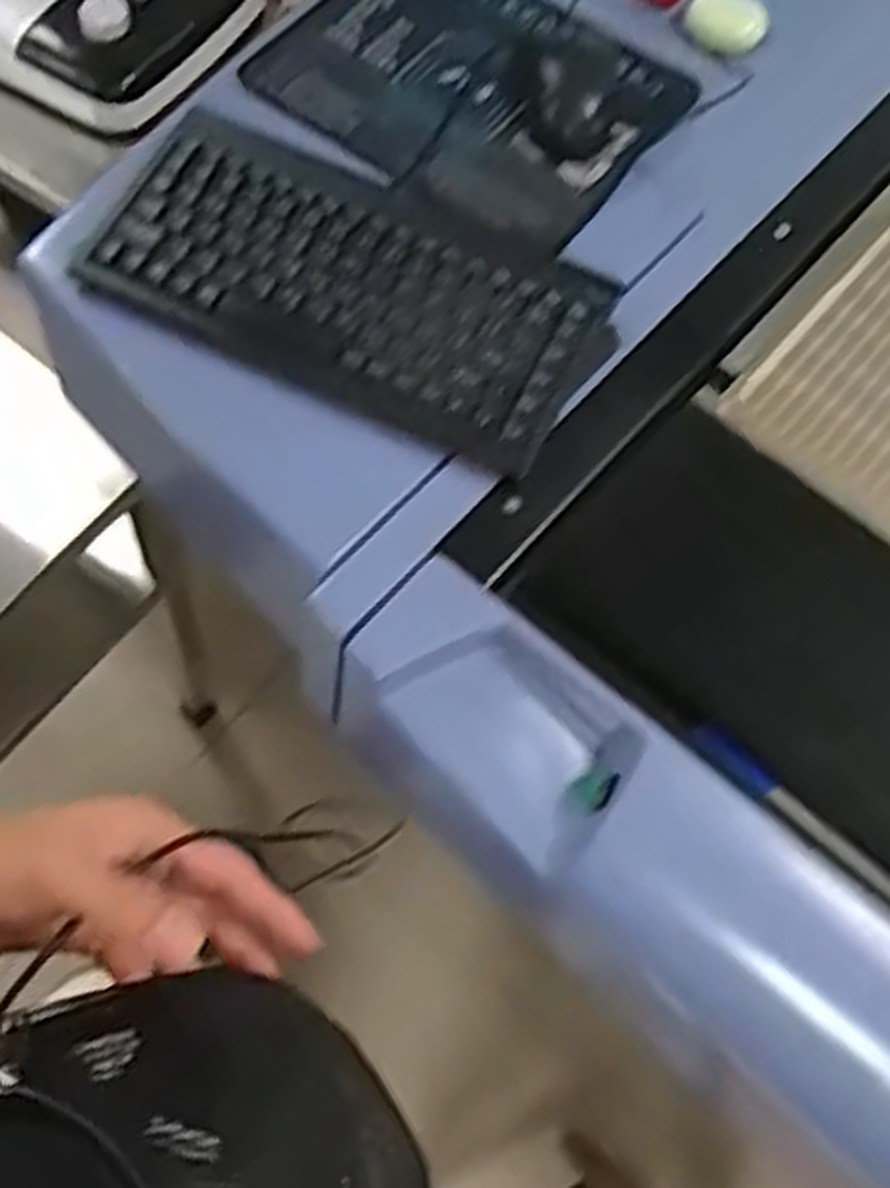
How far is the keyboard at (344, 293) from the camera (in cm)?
68.5
